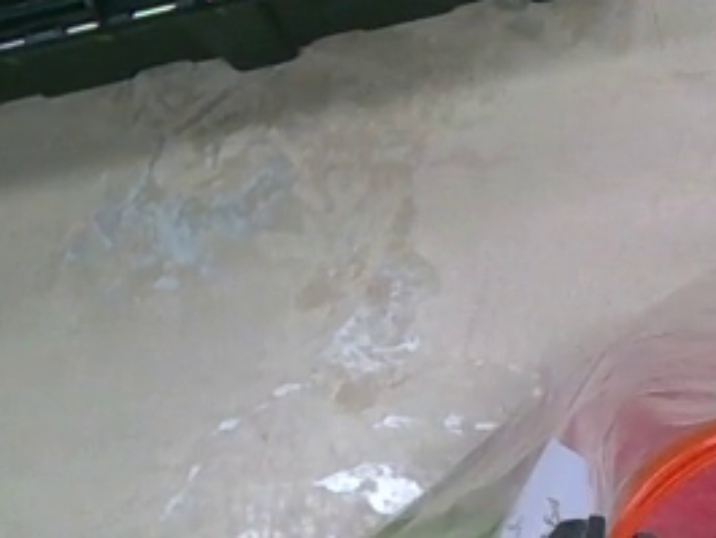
Q1. What is the depth value of the point at (409,25)?
A1. The point at (409,25) sits about 424 mm away.

Q2. please estimate depth for the point at (247,509)
A2. Estimated at 405 mm.

Q3. What's the depth to the point at (533,320)?
A3. The camera is 396 mm from the point at (533,320).

Q4. Find the depth of the point at (166,290).
A4. It's roughly 425 mm from the lens.

Q5. How far away does the point at (339,271) sit from the point where this was shot?
A5. Its depth is about 413 mm.

